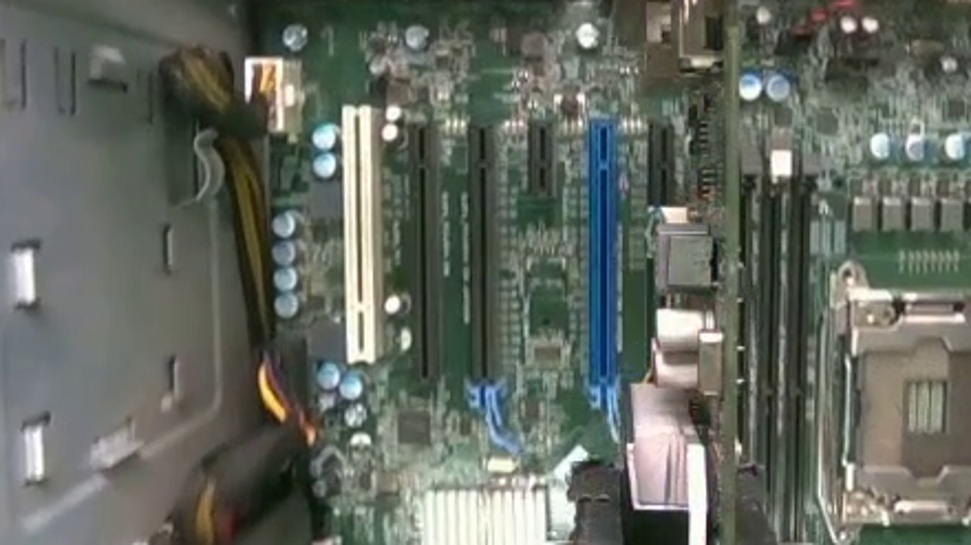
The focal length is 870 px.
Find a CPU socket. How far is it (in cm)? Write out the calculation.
Position in the image: (923, 391)
Endpoints: (925, 292), (925, 524)
Size in the image = 524 − 292 = 232 px
Real size ≈ 8.4 cm
Depth = focal length × real size ÷ size in the image = 870 × 8.4 ÷ 232 = 31.5 cm
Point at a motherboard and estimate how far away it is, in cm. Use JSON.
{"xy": [958, 153], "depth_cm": 29.7}
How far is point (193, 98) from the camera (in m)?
0.23
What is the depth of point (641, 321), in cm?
30.4
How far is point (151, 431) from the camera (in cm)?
23.4
